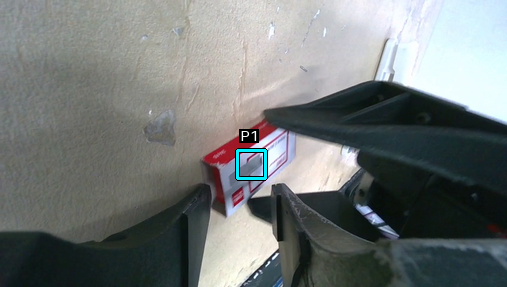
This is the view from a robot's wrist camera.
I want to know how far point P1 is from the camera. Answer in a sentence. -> The camera sees point P1 at a depth of 15.5 cm.
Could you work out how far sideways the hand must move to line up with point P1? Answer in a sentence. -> The left/right gap between the gripper fingers and point P1 measures 0.4 cm right.
